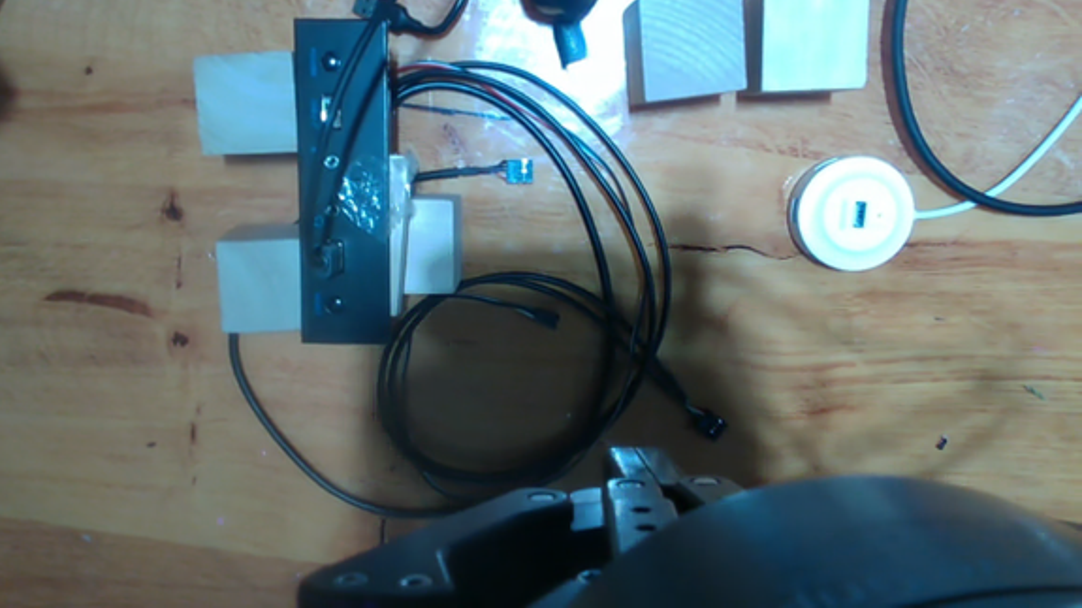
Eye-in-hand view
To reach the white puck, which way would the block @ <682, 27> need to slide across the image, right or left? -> right
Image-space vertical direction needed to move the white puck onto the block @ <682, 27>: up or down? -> up
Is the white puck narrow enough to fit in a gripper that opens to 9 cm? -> Yes
